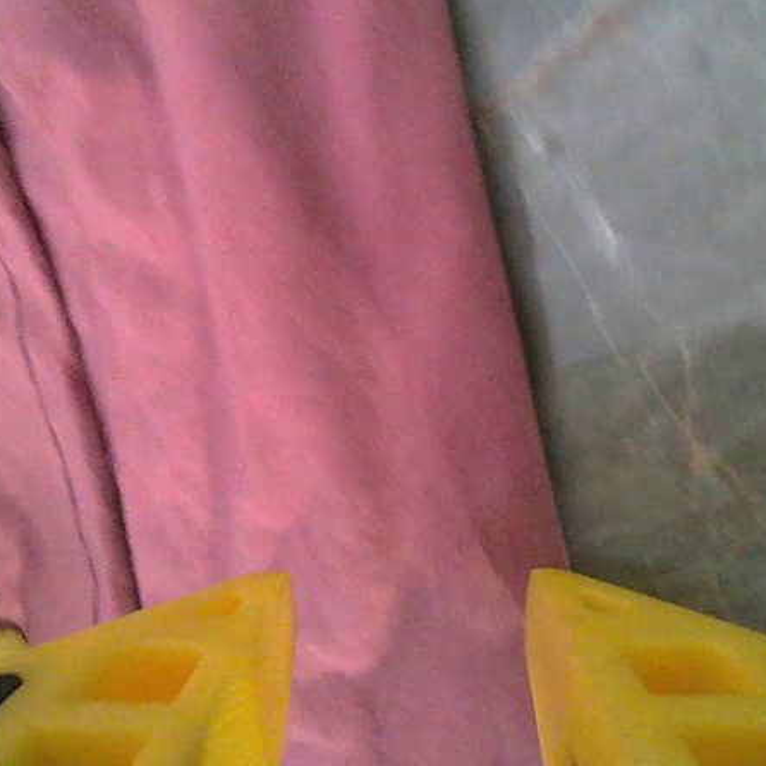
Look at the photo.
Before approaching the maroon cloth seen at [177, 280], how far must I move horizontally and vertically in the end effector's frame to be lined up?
Shift 1.9 inches left and 1.0 inches up.
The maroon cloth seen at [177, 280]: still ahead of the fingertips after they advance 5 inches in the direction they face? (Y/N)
N
